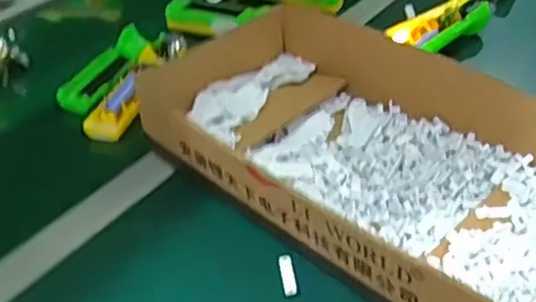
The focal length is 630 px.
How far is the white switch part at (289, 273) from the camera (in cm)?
52.7
